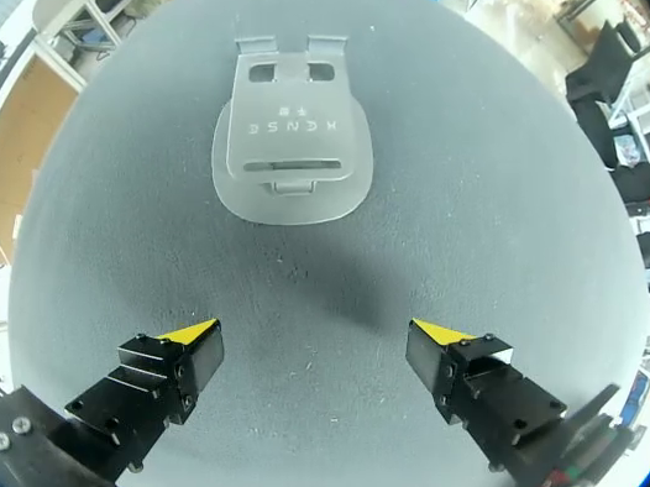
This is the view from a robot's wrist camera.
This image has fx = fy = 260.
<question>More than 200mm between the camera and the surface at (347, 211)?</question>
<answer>no</answer>
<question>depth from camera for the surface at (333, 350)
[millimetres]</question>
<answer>127</answer>
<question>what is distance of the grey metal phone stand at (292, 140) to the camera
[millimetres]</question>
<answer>108</answer>
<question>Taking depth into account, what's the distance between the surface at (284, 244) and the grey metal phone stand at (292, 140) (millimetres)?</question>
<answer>50</answer>
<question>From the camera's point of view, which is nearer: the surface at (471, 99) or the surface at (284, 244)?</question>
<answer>surface at (284, 244)</answer>
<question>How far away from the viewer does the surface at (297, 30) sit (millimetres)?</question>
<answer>137</answer>
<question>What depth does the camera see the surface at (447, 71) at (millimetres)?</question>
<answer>149</answer>
